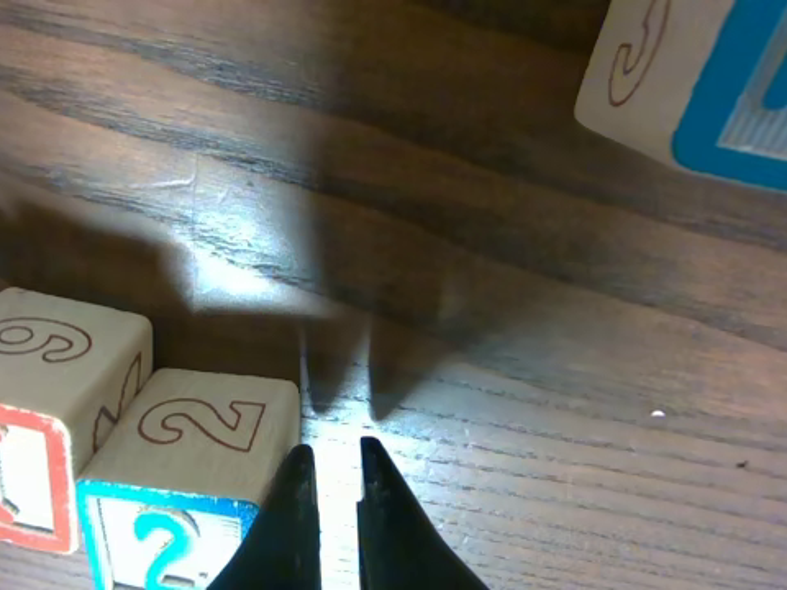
Measured from the camera, the blue-edged block located at (195,559) is 0.082 m away.
The side offset from the fingertips to the blue-edged block located at (195,559) works out to 0.019 m to the left.
